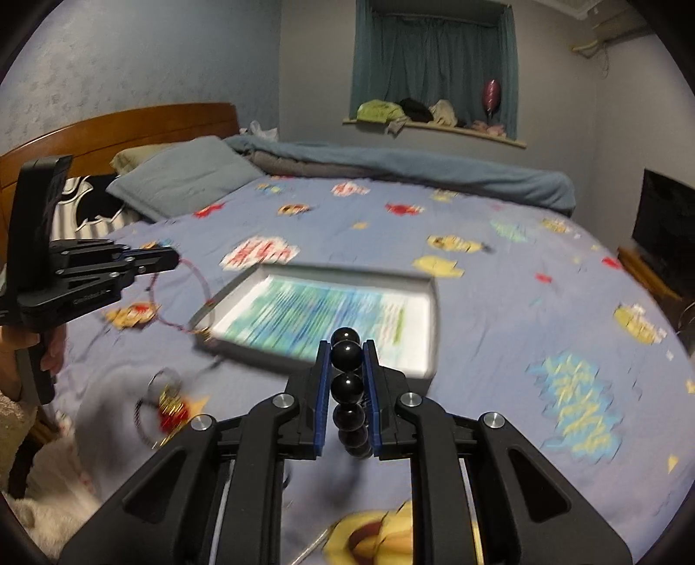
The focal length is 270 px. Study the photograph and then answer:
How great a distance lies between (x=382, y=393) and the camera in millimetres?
78

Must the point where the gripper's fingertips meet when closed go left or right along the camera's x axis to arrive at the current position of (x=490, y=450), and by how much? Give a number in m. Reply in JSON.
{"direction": "right", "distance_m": 0.034}

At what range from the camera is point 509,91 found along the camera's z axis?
1.477 m

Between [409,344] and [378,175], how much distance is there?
1.036m

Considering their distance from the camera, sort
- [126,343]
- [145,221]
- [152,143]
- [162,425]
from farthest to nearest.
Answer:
[152,143] → [145,221] → [126,343] → [162,425]

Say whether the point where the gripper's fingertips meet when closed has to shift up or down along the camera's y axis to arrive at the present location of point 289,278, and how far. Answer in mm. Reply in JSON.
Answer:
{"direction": "up", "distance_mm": 46}

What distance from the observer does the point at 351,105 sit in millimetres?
1984

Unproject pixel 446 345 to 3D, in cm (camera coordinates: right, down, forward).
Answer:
(12.5, 7.4, 30.3)

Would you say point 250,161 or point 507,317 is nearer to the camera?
point 507,317

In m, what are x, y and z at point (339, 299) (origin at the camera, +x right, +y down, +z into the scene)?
(-0.006, 0.022, 0.401)

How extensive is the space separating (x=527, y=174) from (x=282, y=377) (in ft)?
4.154

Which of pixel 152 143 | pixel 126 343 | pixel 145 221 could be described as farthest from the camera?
pixel 152 143

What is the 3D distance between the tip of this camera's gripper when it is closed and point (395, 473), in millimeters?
130

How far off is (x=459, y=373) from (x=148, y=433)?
35.0cm

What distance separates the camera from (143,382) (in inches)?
9.70

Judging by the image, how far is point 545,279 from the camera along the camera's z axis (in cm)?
42.7

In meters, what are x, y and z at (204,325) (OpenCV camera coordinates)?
(-0.189, 0.056, 0.325)

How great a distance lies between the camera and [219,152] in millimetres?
1121

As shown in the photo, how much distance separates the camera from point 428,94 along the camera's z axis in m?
2.149

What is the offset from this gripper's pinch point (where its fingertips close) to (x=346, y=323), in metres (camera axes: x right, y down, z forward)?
(0.002, 0.015, 0.222)

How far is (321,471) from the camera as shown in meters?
0.180

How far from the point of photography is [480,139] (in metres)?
1.801

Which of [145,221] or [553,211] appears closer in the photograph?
[145,221]

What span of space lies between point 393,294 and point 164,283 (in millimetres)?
434

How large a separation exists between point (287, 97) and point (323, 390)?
2759 mm

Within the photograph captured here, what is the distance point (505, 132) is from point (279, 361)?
2505 mm

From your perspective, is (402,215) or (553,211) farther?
(553,211)
